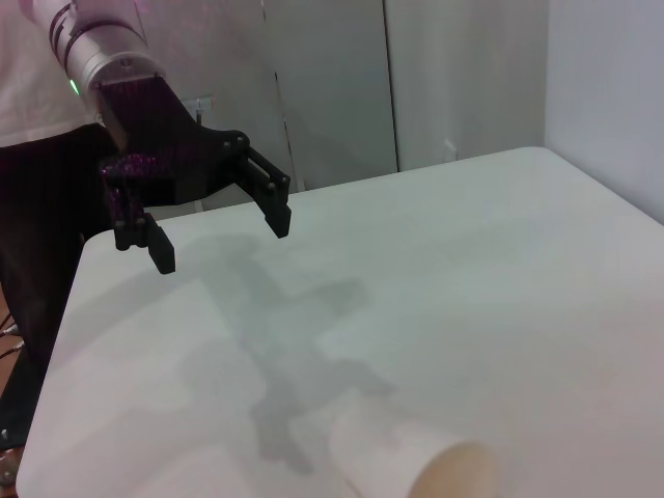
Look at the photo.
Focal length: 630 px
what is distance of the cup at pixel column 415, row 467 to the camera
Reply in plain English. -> Depth: 414 mm.
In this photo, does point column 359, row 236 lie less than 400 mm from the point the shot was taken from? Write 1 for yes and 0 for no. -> 0
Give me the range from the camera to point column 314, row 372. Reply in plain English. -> Around 507 mm.
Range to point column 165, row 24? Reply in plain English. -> Estimated at 1418 mm.
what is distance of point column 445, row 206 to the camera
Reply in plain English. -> About 728 mm from the camera.
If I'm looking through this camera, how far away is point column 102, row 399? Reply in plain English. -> It's 506 mm away.
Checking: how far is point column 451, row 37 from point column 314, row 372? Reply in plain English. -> roughly 823 mm
